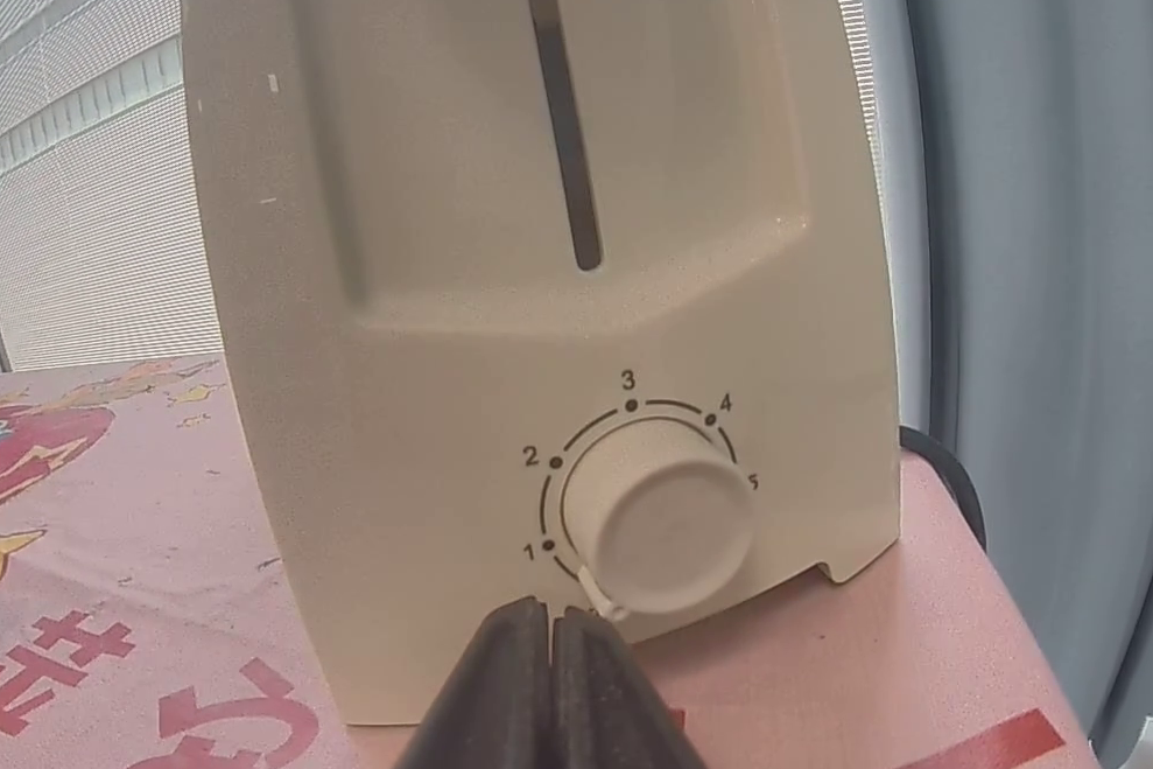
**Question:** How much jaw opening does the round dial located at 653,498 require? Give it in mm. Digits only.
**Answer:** 29

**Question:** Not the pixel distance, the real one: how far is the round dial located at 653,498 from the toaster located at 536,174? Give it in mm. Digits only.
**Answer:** 53

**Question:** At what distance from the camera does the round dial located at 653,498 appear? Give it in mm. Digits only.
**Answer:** 87

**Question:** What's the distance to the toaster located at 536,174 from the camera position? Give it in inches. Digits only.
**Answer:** 3.7

